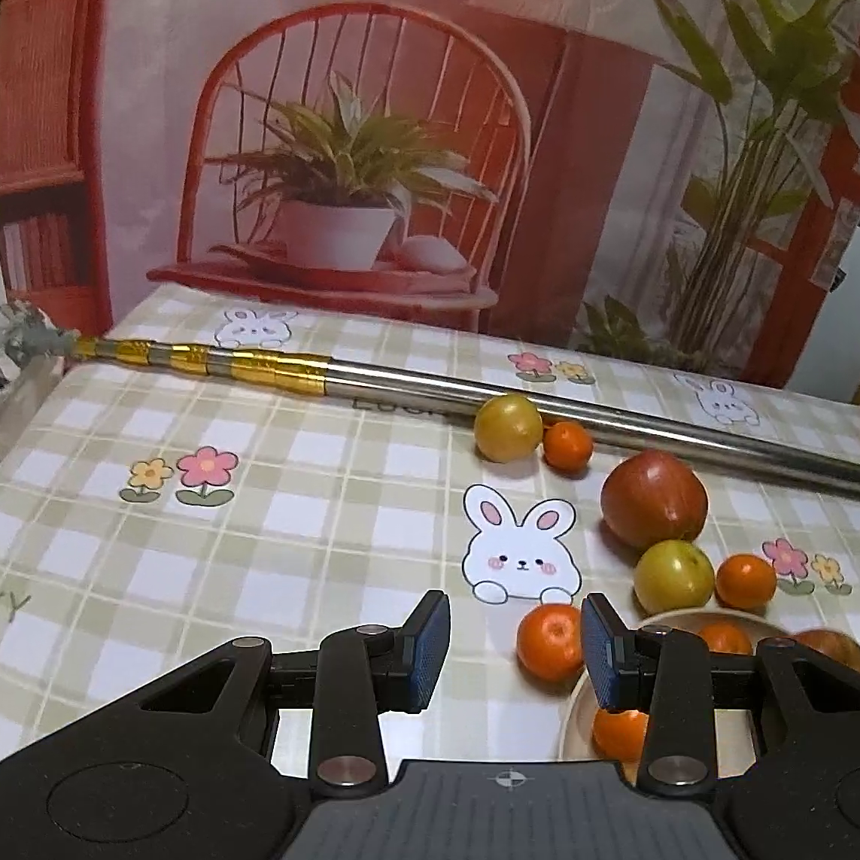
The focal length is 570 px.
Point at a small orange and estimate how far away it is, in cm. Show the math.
Location: (566, 442)
Edges: (568, 421), (568, 472)
Apparent span = 472 - 421 = 51 px
Physical span ~ 3.6 cm
Depth = focal length * physical span / apparent span = 570 * 3.6 / 51 = 40.2 cm
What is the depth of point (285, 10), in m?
0.42
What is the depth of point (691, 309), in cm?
75.5
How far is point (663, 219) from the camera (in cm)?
66.4
